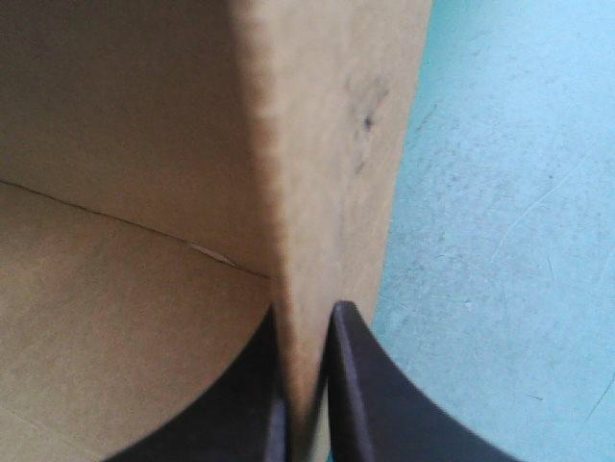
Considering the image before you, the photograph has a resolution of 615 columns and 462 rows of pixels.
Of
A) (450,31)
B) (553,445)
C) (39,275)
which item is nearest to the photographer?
(553,445)

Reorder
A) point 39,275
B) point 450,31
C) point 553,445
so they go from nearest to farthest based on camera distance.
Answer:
1. point 553,445
2. point 39,275
3. point 450,31

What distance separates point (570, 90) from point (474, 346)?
177 mm

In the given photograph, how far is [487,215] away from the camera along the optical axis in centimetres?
26.0

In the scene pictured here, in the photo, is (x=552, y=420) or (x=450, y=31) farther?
(x=450, y=31)

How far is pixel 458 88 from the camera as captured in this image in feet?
1.01

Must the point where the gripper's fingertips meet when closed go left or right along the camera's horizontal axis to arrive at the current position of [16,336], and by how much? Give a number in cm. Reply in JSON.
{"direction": "left", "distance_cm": 14.7}

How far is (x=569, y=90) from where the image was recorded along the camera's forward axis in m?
0.30

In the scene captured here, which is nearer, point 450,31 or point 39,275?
point 39,275

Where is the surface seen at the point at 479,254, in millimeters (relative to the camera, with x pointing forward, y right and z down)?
(249, 91, 24)

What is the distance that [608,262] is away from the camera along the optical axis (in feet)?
0.79

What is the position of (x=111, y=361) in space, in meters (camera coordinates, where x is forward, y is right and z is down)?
(0.233, -0.094, 0.074)

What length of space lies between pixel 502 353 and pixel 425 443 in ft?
0.59

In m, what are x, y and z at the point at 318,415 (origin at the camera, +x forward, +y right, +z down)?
(0.108, 0.003, 0.047)

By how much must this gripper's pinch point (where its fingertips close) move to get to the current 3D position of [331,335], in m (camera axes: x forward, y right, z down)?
(-0.021, 0.004, -0.005)

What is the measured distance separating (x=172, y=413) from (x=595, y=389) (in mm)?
190

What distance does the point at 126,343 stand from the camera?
0.24m

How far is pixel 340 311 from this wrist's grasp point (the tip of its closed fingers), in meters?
0.02

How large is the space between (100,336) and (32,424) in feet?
0.15

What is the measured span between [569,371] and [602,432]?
27 millimetres

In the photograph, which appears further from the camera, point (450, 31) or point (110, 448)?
point (450, 31)

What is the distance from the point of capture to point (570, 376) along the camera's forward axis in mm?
216

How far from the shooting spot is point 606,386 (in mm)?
213

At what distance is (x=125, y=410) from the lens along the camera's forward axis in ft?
0.73

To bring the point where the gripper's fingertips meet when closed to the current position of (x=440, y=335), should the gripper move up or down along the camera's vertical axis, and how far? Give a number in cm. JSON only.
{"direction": "down", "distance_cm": 2.9}

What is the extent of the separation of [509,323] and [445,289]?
0.108 feet

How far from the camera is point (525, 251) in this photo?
248mm
